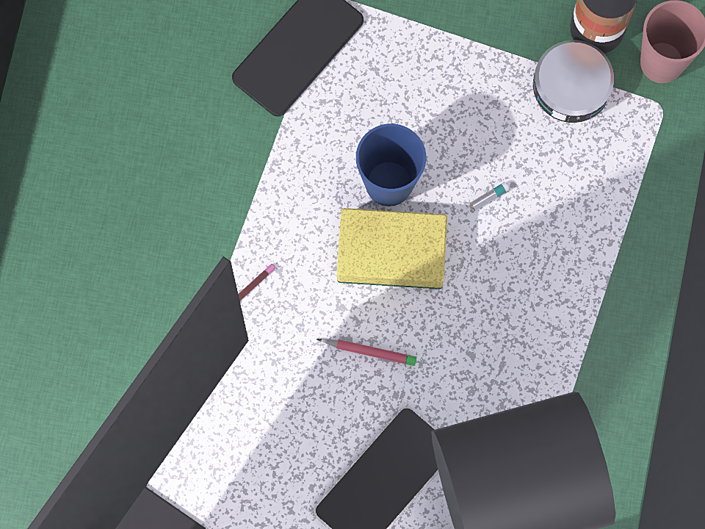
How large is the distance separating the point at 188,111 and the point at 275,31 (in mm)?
129

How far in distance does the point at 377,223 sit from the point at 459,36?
0.793 ft

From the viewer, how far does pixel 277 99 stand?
2355 millimetres

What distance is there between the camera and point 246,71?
7.749ft

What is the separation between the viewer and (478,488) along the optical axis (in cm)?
163.3

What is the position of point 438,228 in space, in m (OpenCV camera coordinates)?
(0.090, -0.037, 2.291)

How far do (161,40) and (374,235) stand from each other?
1.079 feet

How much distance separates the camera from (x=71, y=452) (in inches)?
89.61

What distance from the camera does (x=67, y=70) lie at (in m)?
2.371

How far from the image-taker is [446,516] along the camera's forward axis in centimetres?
226.1

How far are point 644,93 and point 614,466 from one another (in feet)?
1.341

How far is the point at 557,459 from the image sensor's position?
5.376ft

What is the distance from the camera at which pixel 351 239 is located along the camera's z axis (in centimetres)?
228.8

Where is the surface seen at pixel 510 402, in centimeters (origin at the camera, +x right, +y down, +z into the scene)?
(16.6, 14.5, 228.8)
